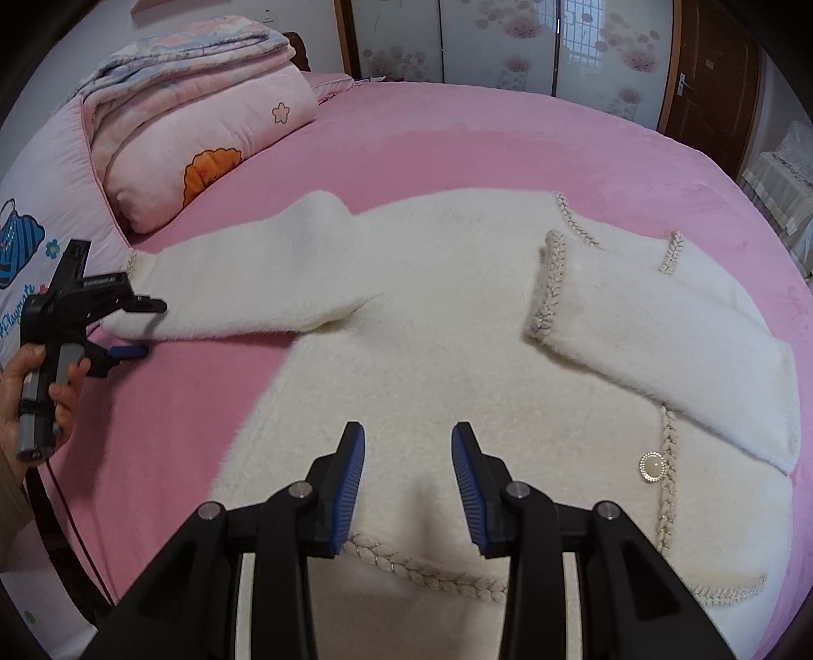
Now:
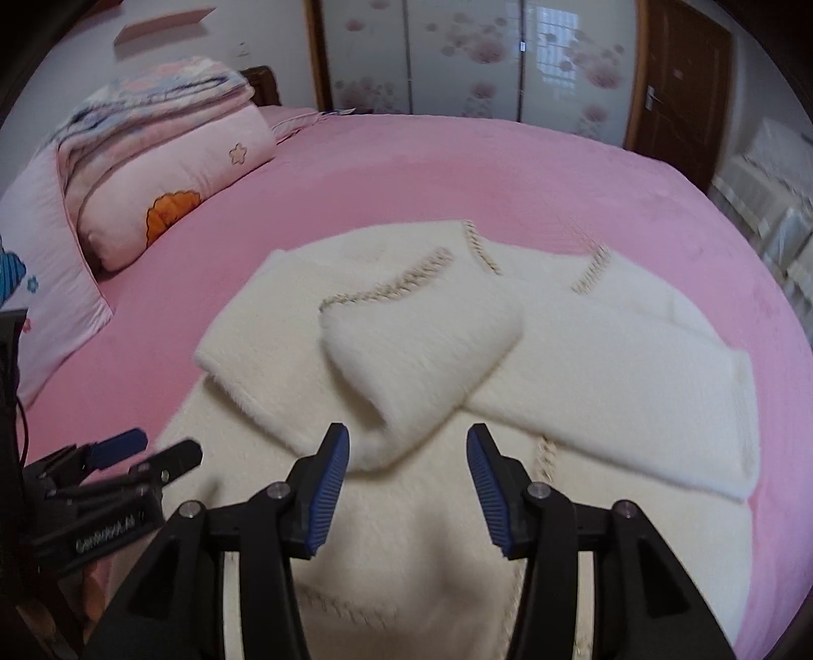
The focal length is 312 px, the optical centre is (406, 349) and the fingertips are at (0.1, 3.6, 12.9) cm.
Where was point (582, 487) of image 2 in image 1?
[693, 451]
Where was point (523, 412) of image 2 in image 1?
[650, 380]
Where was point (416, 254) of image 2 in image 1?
[518, 221]
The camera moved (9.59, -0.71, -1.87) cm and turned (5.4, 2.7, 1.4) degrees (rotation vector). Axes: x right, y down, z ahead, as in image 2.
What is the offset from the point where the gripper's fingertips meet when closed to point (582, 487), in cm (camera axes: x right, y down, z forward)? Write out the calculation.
Match in image 1: (693, 451)
Lens distortion: too large to triangulate
Depth ≈ 17.6 cm
Right of the camera ≈ 12.2 cm
Down from the camera ≈ 9.6 cm
From the fingertips = (right, down, depth) − fingertips = (12.2, 9.6, 17.6) − (0.1, 3.6, 12.9) = (12.1, 6.0, 4.7) cm
Between the fingers? no
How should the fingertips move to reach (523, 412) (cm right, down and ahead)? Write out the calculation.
Match in image 1: (650, 380)
Lens distortion: too large to triangulate
Depth ≈ 21.4 cm
Right of the camera ≈ 8.6 cm
Down from the camera ≈ 4.6 cm
From the fingertips = (right, down, depth) − fingertips = (8.6, 4.6, 21.4) − (0.1, 3.6, 12.9) = (8.5, 1.0, 8.5) cm
Between the fingers? no
